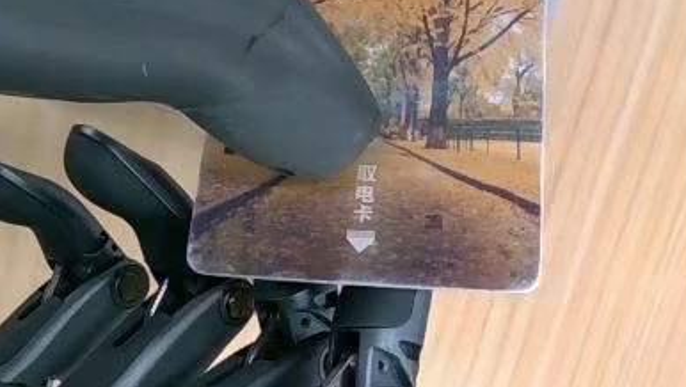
Operator: The point at (45,125) to the point at (603,224), how far? (in cm)
Robot: A straight line from the point at (45,125) to the point at (603,224) would be 17.9 centimetres long.
Operator: So is the point at (619,352) further from the camera than 10 centimetres, would you say? Return a boolean.
Robot: true
Operator: Camera distance of the point at (603,224)? (in cm)
Robot: The point at (603,224) lies at roughly 25.7 centimetres from the camera.
Operator: Based on this photo, what's the distance between the point at (603,217) and the point at (626,13)? (in cm)
Robot: Straight-line distance, the point at (603,217) to the point at (626,13): 6.6 centimetres.
